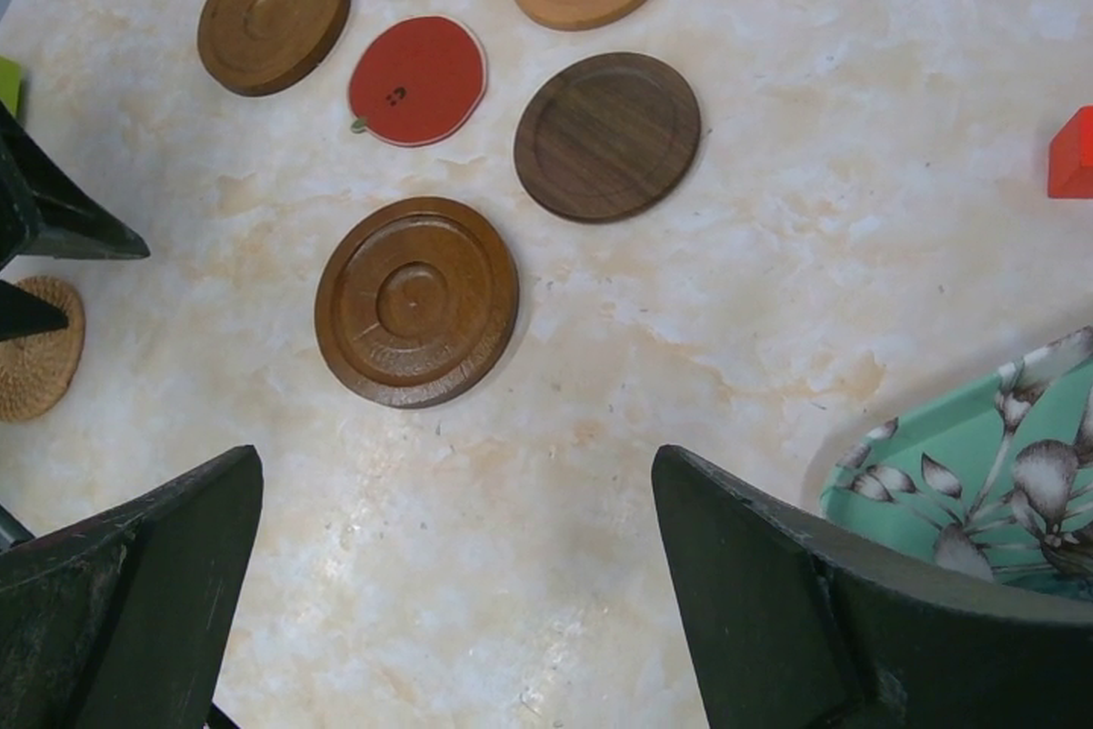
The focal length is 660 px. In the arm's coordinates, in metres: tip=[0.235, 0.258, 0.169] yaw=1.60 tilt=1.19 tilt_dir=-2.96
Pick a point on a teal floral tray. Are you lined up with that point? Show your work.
Teal floral tray: at (972, 485)
Going straight down, the gripper lands at: (584, 511)
Error right in the picture ≈ 0.144 m
Error up in the picture ≈ 0.005 m
Picture right, in the arm's axes = (cos(yaw), sin(yaw)) = (cos(1.60), sin(1.60)) = (-0.029, 1.000)
Picture up, in the arm's axes = (-sin(yaw), cos(yaw)) = (-1.000, -0.029)
Move = error right * picture right + error up * picture up = 0.144 * (-0.029, 1.000) + 0.005 * (-1.000, -0.029) = (-0.009, 0.144) m
Target = tip + move = (0.235, 0.258) + (-0.009, 0.144) = (0.226, 0.402) m
Distance to move = sqrt((-0.009)^2 + 0.144^2) = 0.144 m
Lined up (within 0.02 m)? 0.144 >= 0.02, so no
